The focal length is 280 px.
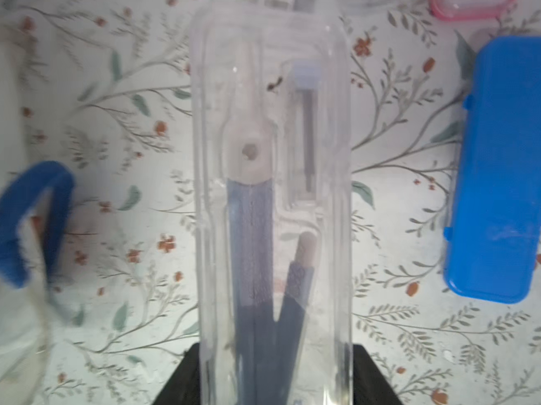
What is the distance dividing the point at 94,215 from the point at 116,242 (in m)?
0.032

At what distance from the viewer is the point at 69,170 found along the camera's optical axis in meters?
0.268

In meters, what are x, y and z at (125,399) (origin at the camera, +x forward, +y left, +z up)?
(0.270, 0.140, -0.178)

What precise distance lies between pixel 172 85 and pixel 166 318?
7.61 inches

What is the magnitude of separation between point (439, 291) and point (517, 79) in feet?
0.470

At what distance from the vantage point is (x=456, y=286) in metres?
0.187

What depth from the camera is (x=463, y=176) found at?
185 mm

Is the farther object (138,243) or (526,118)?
(138,243)

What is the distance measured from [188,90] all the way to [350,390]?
0.231 m

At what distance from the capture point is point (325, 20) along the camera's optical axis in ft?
0.681

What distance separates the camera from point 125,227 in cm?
25.8

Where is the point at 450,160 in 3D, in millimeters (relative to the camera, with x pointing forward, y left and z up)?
(198, -132, 29)

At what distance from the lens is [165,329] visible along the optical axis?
10.07 inches

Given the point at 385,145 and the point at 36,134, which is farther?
the point at 36,134

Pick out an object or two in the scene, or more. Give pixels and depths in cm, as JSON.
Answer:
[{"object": "closed blue case", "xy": [506, 167], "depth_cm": 17.8}]

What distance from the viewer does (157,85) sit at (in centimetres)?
24.3

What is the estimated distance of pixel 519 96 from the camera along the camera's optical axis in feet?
0.569

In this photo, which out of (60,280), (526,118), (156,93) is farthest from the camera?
(60,280)
